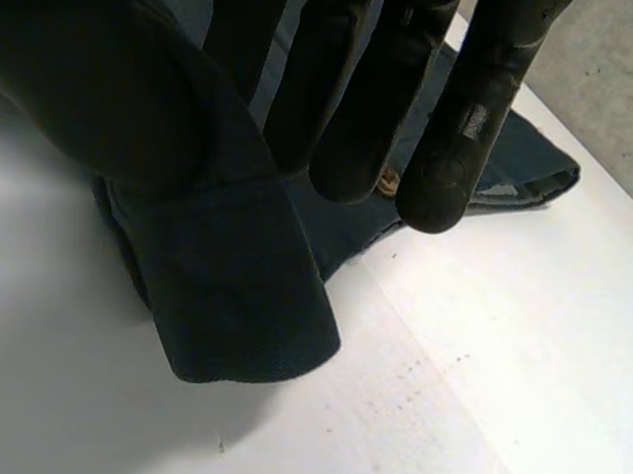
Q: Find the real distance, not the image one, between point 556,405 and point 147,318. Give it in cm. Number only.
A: 18.9
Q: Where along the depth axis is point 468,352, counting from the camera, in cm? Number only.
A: 22.6
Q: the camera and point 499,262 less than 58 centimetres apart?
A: Yes.
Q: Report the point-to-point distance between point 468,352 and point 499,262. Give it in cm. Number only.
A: 8.5
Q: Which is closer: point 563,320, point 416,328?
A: point 416,328
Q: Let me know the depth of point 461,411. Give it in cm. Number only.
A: 20.2
